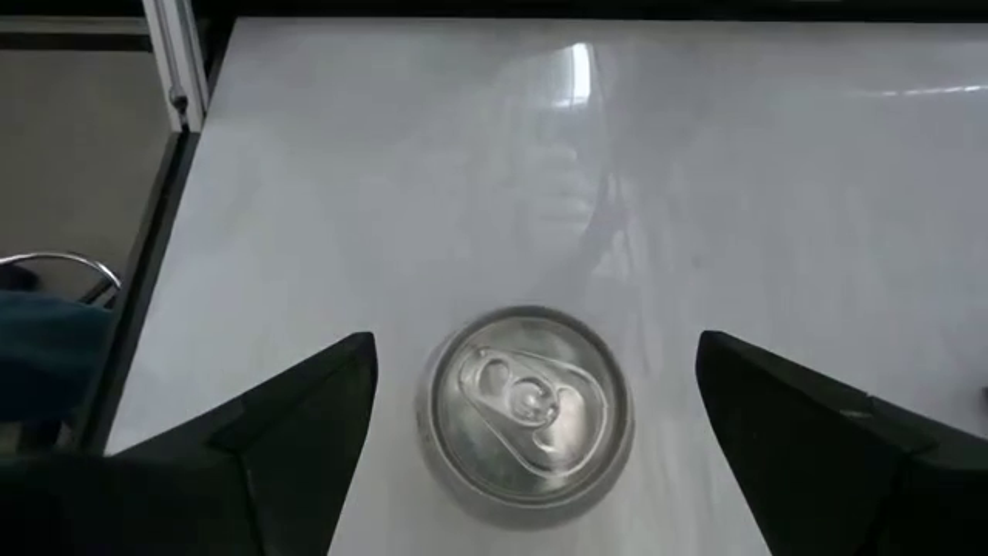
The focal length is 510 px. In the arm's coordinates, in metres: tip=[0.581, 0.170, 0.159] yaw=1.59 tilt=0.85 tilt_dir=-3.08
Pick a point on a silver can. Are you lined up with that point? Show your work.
Silver can: at (522, 403)
Going straight down, the gripper lands at: (538, 400)
Offset right in the picture ≈ -0.004 m
Offset up in the picture ≈ -0.001 m
Picture right, in the arm's axes = (cos(yaw), sin(yaw)) = (cos(1.59), sin(1.59)) = (-0.019, 1.000)
Picture up, in the arm's axes = (-sin(yaw), cos(yaw)) = (-1.000, -0.019)
Move = offset right × picture right + offset up × picture up = -0.004 × (-0.019, 1.000) + (-0.001) × (-1.000, -0.019) = (0.001, -0.004) m
Target = tip + move = (0.581, 0.170) + (0.001, -0.004) = (0.582, 0.166) m
Length of the move = √(0.001² + (-0.004)²) = 0.004 m
Lined up (within 0.02 m)? 0.004 < 0.02, so yes
